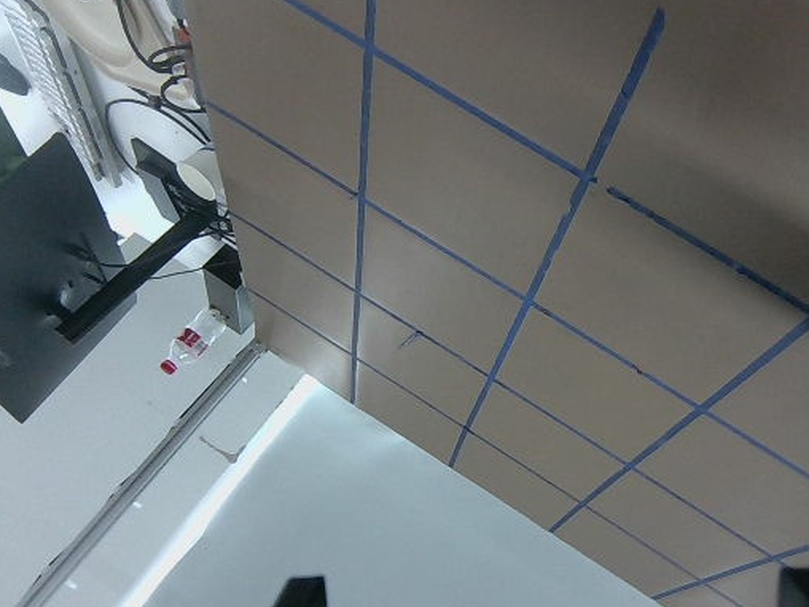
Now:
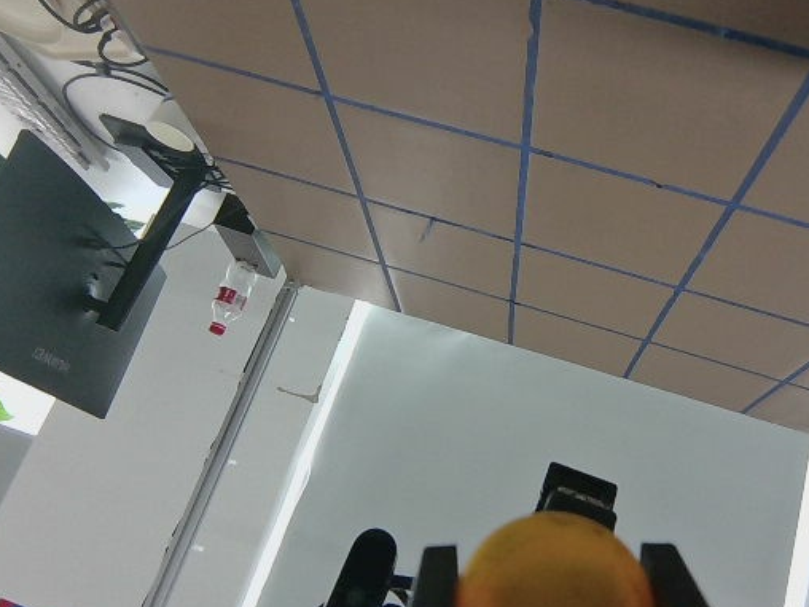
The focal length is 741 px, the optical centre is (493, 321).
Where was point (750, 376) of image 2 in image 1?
[671, 567]
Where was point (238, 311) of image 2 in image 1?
[194, 356]
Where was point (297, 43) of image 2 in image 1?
[352, 148]
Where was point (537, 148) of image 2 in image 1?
[538, 305]
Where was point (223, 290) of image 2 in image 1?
[188, 332]
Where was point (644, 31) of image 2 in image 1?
[668, 242]
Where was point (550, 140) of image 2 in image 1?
[553, 302]
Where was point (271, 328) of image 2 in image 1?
[222, 383]
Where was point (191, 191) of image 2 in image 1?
[194, 234]
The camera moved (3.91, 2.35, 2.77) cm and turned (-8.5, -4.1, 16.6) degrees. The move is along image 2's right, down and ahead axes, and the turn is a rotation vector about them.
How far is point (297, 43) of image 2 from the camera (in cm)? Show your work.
Same point in image 1: (352, 148)
Lens distortion: small
Without the rotation = (352, 148) rotated by (8.5, 4.1, -16.6) degrees = (340, 74)
Parallax in x = 340 - 297 = 43 px
Pixels from centre = 340 - 493 = -153 px
Depth = (focal length * move right - pixels from centre * move ahead) / parallax = (741 * 3.91 - (-153) * 2.77) / 43 = (2897.31 - (-423.81)) / 43 = 3321.12 / 43 = 77.2 cm
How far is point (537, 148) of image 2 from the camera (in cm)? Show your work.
Same point in image 1: (538, 305)
Lens distortion: small
Without the rotation = (538, 305) rotated by (8.5, 4.1, -16.6) degrees = (569, 175)
Parallax in x = 569 - 537 = 32 px
Pixels from centre = 569 - 493 = 76 px
Depth = (focal length * move right - pixels from centre * move ahead) / parallax = (741 * 3.91 - 76 * 2.77) / 32 = (2897.31 - 210.52) / 32 = 2686.79 / 32 = 84.0 cm
